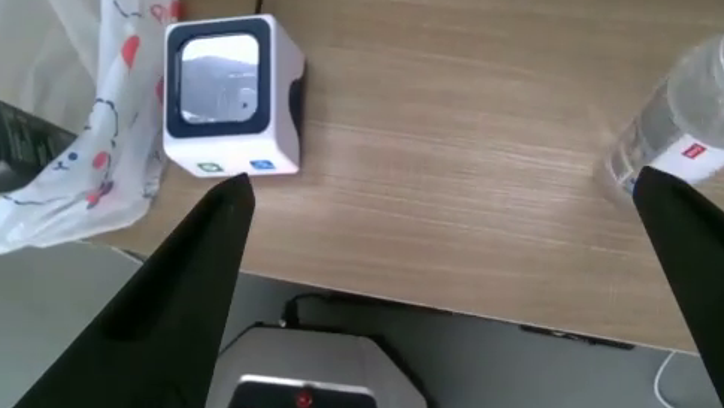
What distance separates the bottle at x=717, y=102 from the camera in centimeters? approx. 18.8 centimetres
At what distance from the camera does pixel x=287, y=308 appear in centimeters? approx. 110.7 centimetres
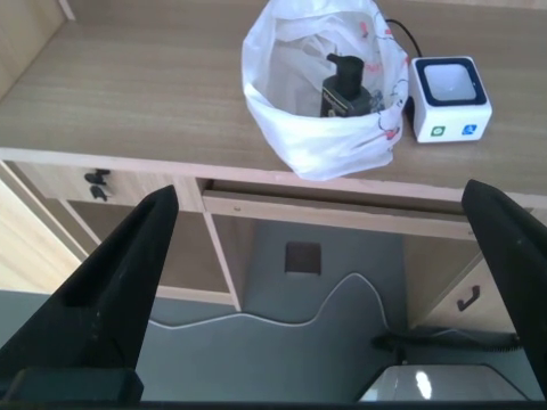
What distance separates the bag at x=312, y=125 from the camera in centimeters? approx. 42.3 centimetres
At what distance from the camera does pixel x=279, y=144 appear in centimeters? approx. 45.2 centimetres
